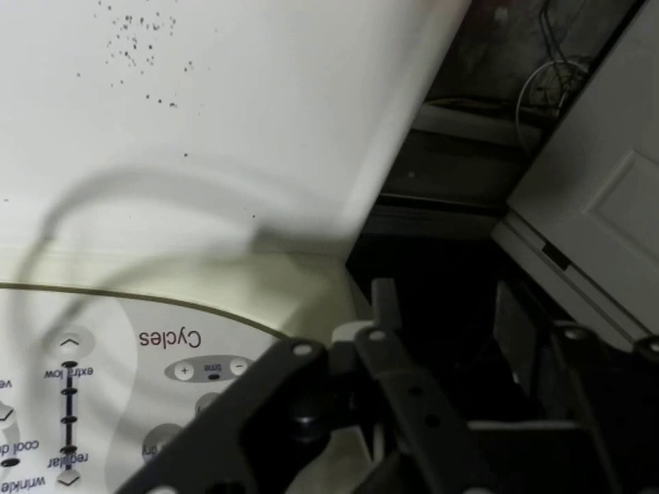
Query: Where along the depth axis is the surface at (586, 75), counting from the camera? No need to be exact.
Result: 1514 mm
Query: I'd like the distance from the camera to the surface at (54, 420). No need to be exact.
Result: 226 mm
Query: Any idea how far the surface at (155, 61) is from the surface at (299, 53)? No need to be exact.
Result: 71 mm
